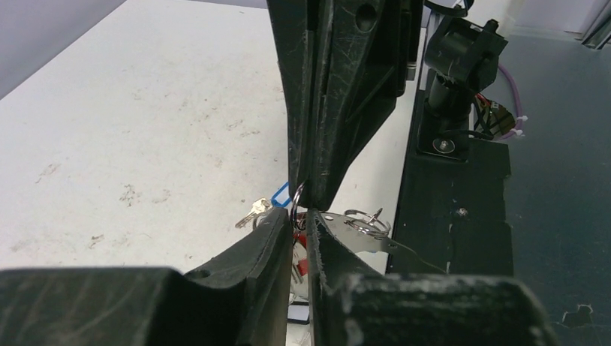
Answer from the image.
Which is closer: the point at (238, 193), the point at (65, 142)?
the point at (238, 193)
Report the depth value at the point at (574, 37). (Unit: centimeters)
61.4cm
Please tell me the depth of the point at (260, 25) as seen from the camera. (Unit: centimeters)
68.4cm
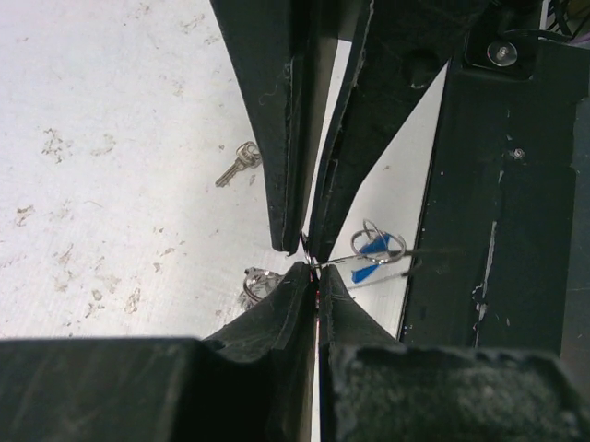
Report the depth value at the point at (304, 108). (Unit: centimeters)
10.4cm
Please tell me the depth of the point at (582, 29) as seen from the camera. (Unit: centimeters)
38.6cm
